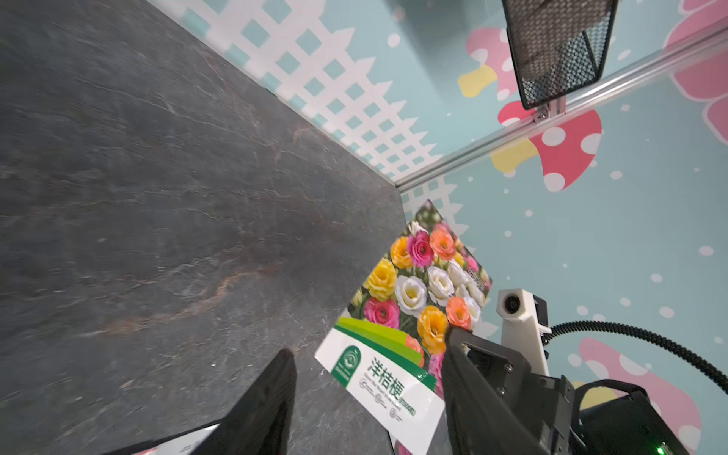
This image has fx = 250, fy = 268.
### What distance is the spot at (114, 19) from the camera at in cm? Number only.
25.9

### What distance is the spot at (222, 371) from the camera at in cm? Number only.
24.0

### What distance is the spot at (182, 107) from the camera at in cm? Number only.
29.0

### What distance is the spot at (487, 101) from the camera at in cm? Number only.
58.8

### What distance is the spot at (601, 192) from the camera at in cm? Number only.
55.4

### What distance is the spot at (432, 19) from the camera at in cm? Number only.
40.9

### From where this photo was taken, how far away is the spot at (490, 180) in cm? Number only.
69.7

